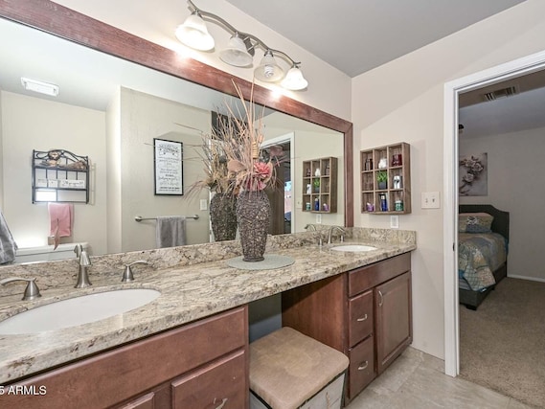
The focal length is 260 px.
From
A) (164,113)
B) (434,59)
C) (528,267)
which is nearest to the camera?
(164,113)

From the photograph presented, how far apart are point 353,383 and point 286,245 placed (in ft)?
2.98

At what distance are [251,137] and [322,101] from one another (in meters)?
1.05

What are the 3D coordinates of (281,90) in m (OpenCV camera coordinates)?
(0.06, -0.80, 1.81)

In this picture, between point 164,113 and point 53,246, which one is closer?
point 53,246

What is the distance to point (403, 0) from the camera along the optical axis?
1.49 metres

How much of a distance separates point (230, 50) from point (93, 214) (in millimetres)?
1103

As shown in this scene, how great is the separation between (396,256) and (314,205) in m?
0.72

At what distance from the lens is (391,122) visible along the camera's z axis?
2123mm

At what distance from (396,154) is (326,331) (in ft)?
4.77

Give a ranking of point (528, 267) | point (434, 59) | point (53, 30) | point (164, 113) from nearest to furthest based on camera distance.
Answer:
point (53, 30) < point (164, 113) < point (434, 59) < point (528, 267)

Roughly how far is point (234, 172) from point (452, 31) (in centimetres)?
182

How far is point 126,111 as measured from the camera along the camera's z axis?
1254mm

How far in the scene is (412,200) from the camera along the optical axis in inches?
78.1

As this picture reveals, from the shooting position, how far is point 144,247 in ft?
4.19

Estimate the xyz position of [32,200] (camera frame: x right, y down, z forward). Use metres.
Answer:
(-0.94, -0.02, 1.05)

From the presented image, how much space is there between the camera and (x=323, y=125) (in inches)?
83.5

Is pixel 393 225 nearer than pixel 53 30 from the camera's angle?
No

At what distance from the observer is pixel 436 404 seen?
4.77 feet

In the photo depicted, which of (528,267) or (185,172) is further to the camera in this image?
(528,267)

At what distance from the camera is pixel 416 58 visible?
6.45ft

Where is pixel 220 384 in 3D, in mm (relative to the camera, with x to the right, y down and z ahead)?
(-168, 592, 856)

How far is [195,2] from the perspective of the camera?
1421 millimetres
